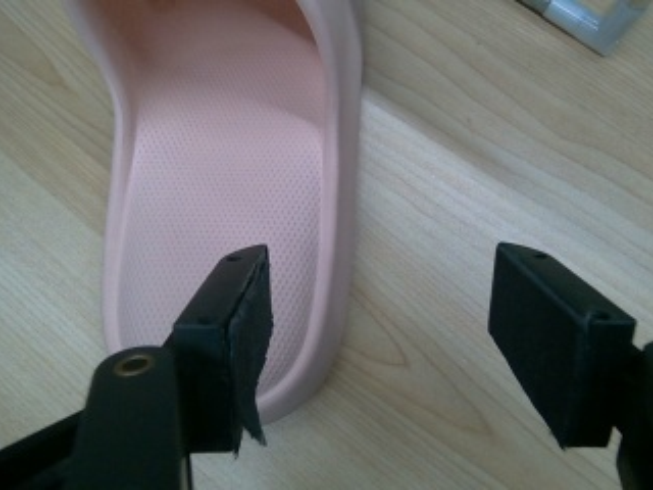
Estimate how far from the lens the spot at pixel (578, 292) is. [inches] Number only.
2.9
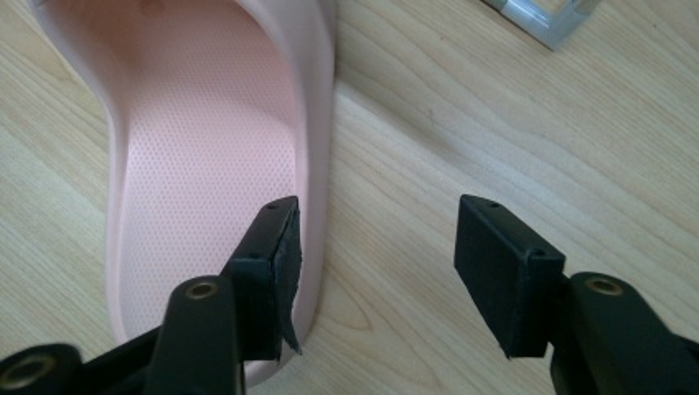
Estimate how far from the lens the spot at pixel (63, 152) is. [inches] Number only.
7.0
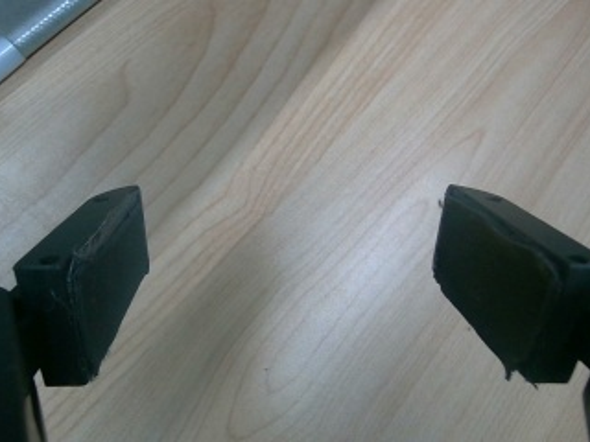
Estimate how far from the lens the spot at pixel (190, 236) is. [inches] Number only.
6.0
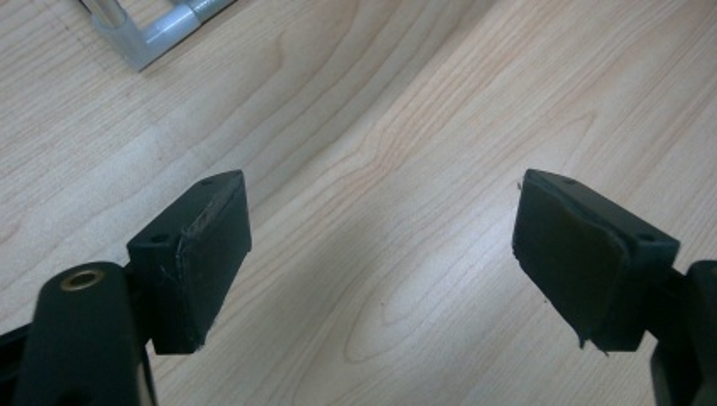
Estimate how far from the lens the spot at pixel (624, 87) is. [inches] Number only.
7.8
